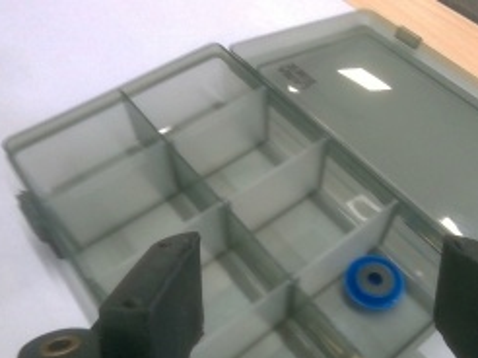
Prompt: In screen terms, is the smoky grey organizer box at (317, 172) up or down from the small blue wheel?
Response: Up.

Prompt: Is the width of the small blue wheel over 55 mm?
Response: No.

